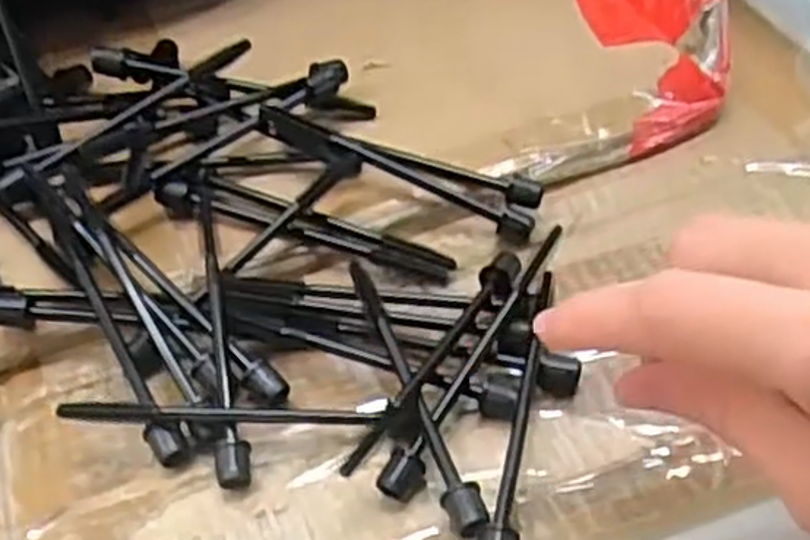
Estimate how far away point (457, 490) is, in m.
0.27
